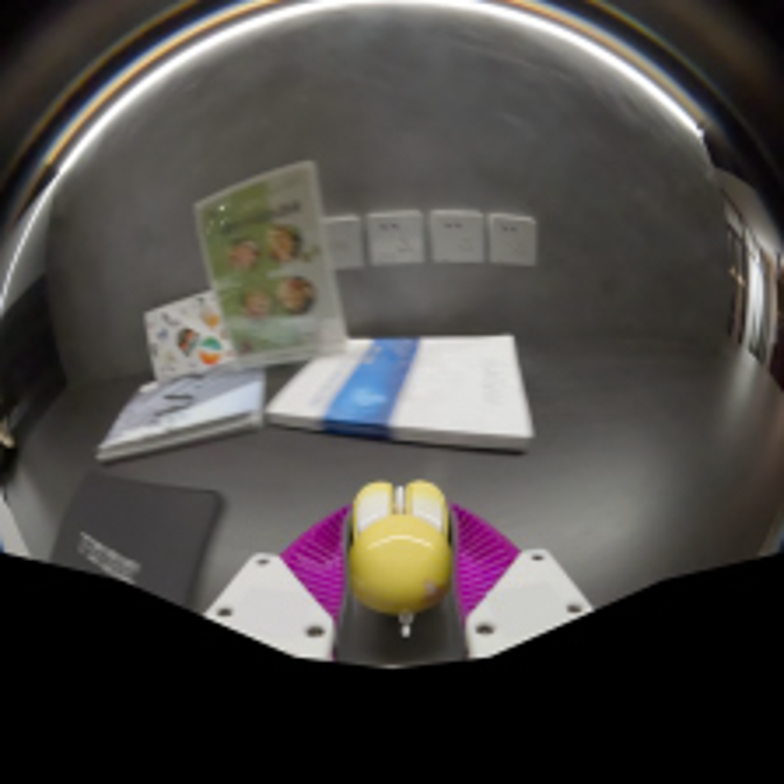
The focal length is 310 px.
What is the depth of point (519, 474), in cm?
27.0
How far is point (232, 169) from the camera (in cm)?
38.1
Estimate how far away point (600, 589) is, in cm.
14.9
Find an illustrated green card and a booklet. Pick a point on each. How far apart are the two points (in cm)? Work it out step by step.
Illustrated green card: pixel (271, 274), depth ≈ 42.0 cm
Booklet: pixel (428, 390), depth ≈ 36.5 cm
Difference in the image plane ≈ 29.0 cm
Depth difference = 42.0 - 36.5 = 5.5 cm
Distance = √(difference in the image plane² + depth difference²) = √(29.0² + 5.5²) = 29.5 cm
